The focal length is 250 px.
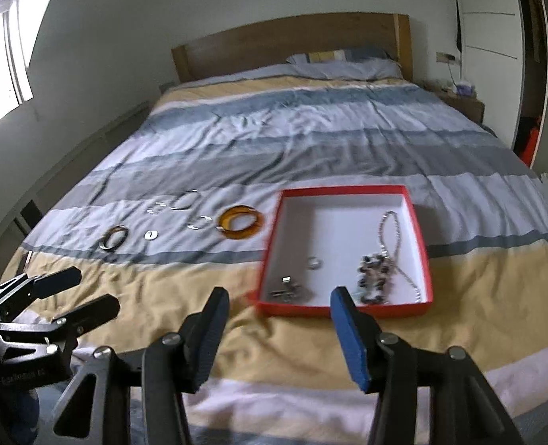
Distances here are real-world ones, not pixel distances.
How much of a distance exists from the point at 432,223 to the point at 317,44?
166.0 centimetres

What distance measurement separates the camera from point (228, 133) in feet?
2.587

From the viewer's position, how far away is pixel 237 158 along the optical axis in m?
0.619

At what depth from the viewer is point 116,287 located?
348 mm

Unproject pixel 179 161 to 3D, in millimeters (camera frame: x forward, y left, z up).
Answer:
(688, 287, 185)

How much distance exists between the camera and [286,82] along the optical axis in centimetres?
126.8

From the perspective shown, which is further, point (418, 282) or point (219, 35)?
point (219, 35)

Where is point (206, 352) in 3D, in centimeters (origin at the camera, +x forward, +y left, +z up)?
(7.9, 2.5, -4.8)

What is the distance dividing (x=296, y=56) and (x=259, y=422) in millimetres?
1882

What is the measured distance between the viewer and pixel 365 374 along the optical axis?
0.065m

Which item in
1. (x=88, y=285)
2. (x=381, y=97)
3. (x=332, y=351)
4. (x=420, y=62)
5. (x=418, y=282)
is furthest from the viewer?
(x=420, y=62)

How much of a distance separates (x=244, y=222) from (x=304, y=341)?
232 mm

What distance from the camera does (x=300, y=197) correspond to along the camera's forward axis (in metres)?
0.405

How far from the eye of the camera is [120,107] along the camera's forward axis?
1597mm

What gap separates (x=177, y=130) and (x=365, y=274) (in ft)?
3.332

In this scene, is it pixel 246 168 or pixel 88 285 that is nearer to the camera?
pixel 88 285

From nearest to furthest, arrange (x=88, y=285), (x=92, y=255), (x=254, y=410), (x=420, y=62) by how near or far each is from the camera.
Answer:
1. (x=254, y=410)
2. (x=88, y=285)
3. (x=92, y=255)
4. (x=420, y=62)

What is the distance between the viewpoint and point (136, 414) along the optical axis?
0.596 ft

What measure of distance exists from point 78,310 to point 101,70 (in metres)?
2.131

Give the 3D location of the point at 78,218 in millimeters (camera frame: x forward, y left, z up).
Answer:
(572, 603, 16)

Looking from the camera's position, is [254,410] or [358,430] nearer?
[358,430]

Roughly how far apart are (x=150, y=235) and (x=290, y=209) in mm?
279

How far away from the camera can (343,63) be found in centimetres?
128.4
